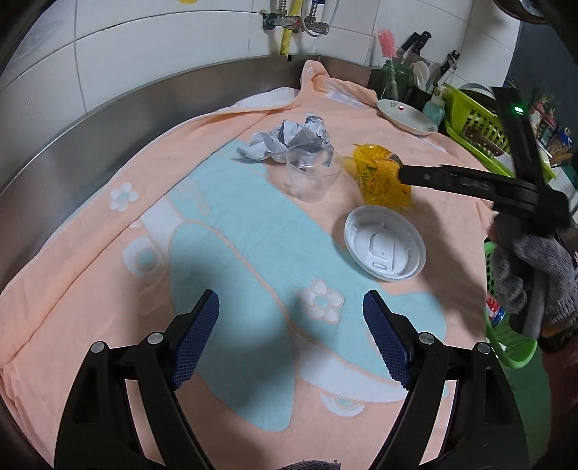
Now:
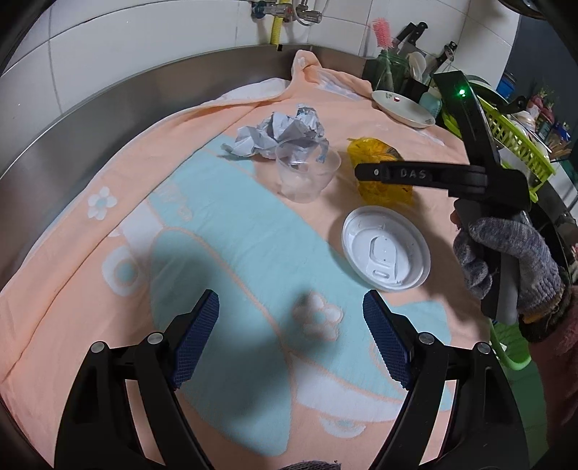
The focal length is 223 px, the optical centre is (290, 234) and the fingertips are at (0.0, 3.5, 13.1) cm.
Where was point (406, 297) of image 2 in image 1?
[402, 287]
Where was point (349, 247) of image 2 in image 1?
[351, 241]
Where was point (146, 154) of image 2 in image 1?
[165, 154]
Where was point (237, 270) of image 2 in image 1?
[250, 259]
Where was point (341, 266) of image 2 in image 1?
[343, 258]
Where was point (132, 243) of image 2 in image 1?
[152, 233]
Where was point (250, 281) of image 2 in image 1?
[261, 268]
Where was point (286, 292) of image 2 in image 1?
[293, 279]
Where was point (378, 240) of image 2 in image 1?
[378, 236]
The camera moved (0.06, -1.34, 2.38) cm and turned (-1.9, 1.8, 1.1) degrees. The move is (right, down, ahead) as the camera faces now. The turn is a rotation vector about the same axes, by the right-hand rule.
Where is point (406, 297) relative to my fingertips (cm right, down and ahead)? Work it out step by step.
Same point in image 1: (402, 287)
Lens distortion: noticeable, but triangulation still works here
Without the rotation = (402, 287) rotated by (1.9, -1.8, -1.1) degrees = (394, 276)
Disparity in y = 276 - 297 = -21 px
Pixels from centre = 276 - 234 = 42 px
Depth = (focal length * move down - pixels from centre * move ahead) / disparity = (223 * (-1.34) - 42 * 2.38) / (-21) = (-298.82 - 99.96) / (-21) = -398.78 / (-21) = 19.0 cm
Right of the camera: about 11.3 cm
Down from the camera: about 6.1 cm
Offset = (right, down, depth) - fingertips = (11.3, 6.1, 19.0) - (0.0, 3.5, 13.1) = (11.3, 2.6, 5.9) cm
Between the fingers? no
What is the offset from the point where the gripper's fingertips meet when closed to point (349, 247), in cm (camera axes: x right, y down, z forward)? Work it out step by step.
Same point in image 1: (351, 241)
Lens distortion: small
Without the rotation = (351, 241) rotated by (1.9, -1.8, -1.1) degrees = (344, 232)
Disparity in y = 232 - 247 = -15 px
Pixels from centre = 232 - 234 = -2 px
Depth = (focal length * move down - pixels from centre * move ahead) / disparity = (223 * (-1.34) - (-2) * 2.38) / (-15) = (-298.82 - (-4.76)) / (-15) = -294.06 / (-15) = 19.6 cm
Right of the camera = (x - centre x) * depth / focal length = (349 - 290) * 19.6 / 223 = 5.2 cm
Down from the camera = (y - centre y) * depth / focal length = (247 - 234) * 19.6 / 223 = 1.1 cm
Offset = (right, down, depth) - fingertips = (5.2, 1.1, 19.6) - (0.0, 3.5, 13.1) = (5.2, -2.4, 6.5) cm
Between the fingers? no
